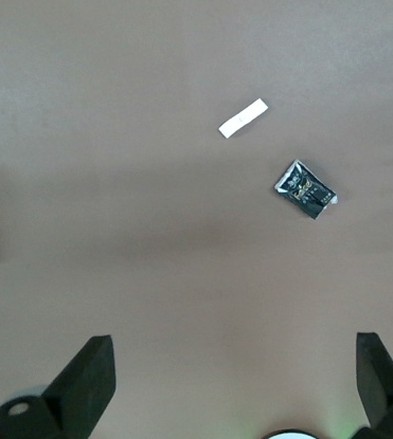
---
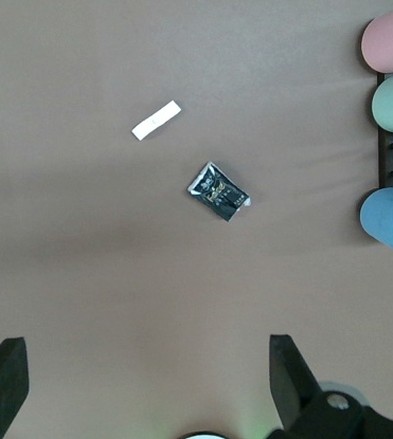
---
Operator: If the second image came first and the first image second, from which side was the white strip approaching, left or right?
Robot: Left.
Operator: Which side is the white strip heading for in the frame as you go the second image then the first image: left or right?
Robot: Right.
